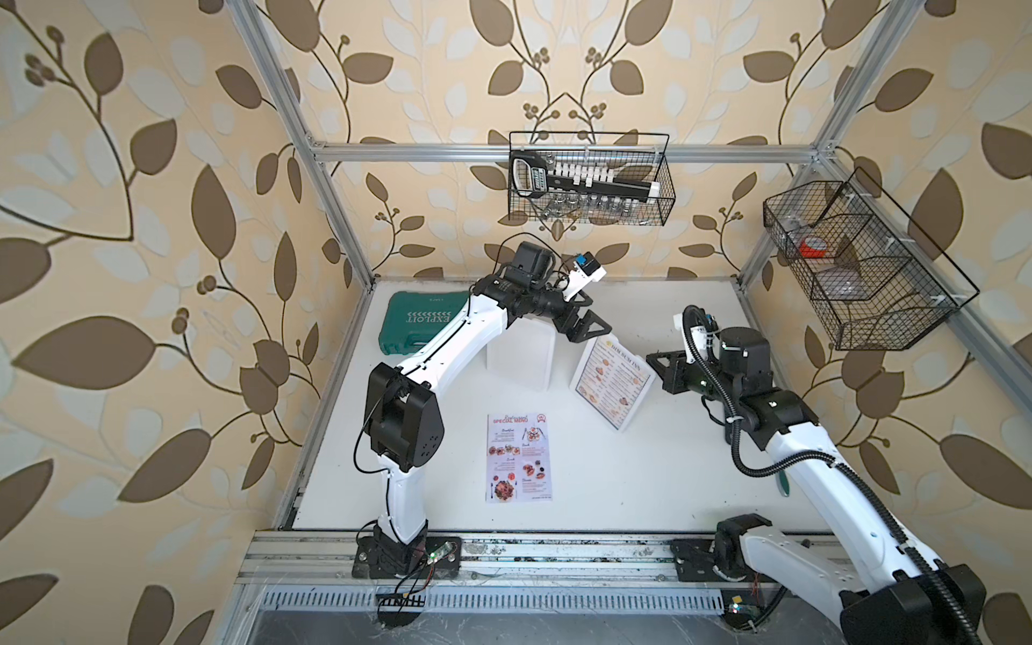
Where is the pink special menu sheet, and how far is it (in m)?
(518, 459), 0.881 m
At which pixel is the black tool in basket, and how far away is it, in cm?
(531, 173), 86.1 cm
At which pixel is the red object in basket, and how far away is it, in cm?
(811, 246), 81.9 cm
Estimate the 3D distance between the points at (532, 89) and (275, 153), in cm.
56.8
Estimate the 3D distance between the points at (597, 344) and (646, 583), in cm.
45.8
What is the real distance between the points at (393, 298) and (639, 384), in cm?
71.4
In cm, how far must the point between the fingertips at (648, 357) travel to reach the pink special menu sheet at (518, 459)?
36.6
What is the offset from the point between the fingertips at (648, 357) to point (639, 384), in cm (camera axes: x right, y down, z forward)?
-0.8, 6.0, 3.6
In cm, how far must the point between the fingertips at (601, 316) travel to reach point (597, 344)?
9.0
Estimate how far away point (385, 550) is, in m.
0.658
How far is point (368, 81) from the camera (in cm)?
84.1
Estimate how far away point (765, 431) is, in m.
0.533
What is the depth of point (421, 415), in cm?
48.0
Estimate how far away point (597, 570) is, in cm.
74.1
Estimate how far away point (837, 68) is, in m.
0.808
